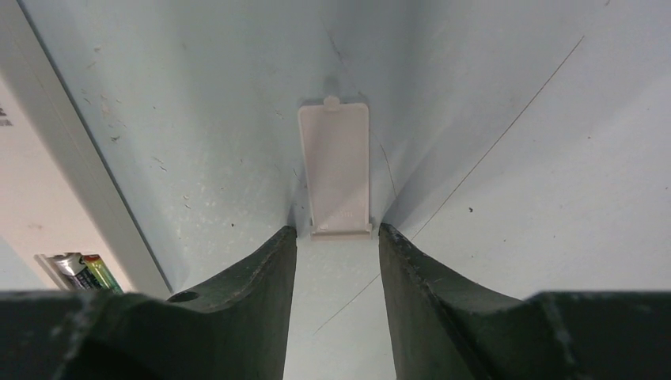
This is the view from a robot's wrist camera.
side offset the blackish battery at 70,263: left by 10.6 cm
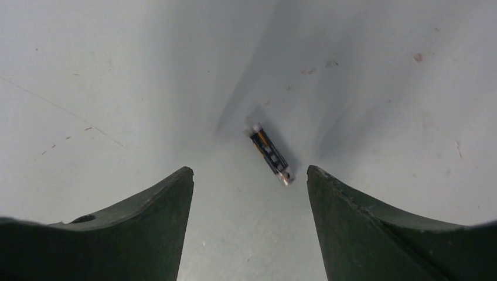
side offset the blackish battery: right by 1.5 cm
